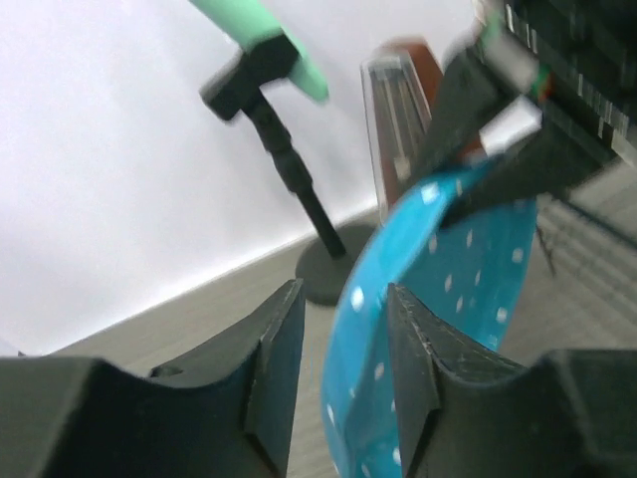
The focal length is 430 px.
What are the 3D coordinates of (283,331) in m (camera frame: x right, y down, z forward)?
(-0.008, 0.022, 0.106)

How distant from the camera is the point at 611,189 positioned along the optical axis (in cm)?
37.5

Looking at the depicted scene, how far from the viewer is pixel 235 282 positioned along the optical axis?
0.527 metres

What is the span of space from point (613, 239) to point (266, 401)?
359 millimetres

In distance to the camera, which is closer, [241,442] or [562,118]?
[241,442]

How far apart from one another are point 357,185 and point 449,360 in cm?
46.4

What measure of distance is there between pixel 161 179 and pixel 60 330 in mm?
263

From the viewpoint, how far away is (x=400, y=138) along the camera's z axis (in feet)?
1.060

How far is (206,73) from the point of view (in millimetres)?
439

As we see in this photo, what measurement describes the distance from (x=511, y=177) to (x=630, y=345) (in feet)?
0.685

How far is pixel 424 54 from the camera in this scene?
11.52 inches

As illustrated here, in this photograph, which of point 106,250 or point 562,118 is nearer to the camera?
point 562,118

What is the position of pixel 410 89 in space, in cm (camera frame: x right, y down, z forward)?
(6.4, -10.4, 29.3)

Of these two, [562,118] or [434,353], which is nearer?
[434,353]

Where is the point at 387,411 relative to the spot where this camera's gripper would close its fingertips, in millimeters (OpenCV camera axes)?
(24, 62, 49)

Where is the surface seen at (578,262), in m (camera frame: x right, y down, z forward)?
(0.215, 0.019, 0.337)

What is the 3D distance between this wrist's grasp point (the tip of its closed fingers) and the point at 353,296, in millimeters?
16

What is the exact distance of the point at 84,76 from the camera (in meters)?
0.427

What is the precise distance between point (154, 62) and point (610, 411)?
1.555ft

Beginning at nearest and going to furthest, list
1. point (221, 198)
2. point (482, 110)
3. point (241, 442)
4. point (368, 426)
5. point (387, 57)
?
point (241, 442) < point (482, 110) < point (368, 426) < point (387, 57) < point (221, 198)

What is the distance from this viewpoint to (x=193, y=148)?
479 millimetres

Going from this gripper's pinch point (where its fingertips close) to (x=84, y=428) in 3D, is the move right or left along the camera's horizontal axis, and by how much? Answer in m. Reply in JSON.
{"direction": "left", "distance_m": 0.027}

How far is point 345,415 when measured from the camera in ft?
0.556

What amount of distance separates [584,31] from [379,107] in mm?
203

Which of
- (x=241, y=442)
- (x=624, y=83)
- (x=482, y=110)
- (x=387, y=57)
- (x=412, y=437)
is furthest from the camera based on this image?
(x=387, y=57)

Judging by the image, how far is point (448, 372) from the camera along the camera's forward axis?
0.068 metres

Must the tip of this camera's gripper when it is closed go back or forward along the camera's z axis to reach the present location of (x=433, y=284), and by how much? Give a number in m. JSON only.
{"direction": "forward", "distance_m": 0.077}
